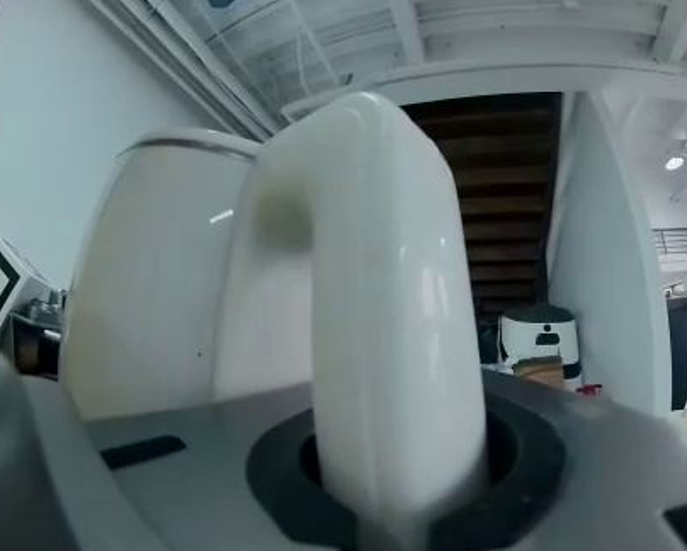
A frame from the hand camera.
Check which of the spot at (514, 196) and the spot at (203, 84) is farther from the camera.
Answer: the spot at (514, 196)
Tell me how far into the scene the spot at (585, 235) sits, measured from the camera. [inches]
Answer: approximately 49.7 inches
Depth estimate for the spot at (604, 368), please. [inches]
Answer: approximately 39.9 inches
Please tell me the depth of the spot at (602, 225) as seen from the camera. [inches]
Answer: approximately 40.2 inches
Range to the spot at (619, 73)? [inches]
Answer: approximately 26.1 inches
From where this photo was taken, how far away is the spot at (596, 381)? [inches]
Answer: approximately 43.5 inches
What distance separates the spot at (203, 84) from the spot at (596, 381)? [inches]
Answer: approximately 135.5 inches
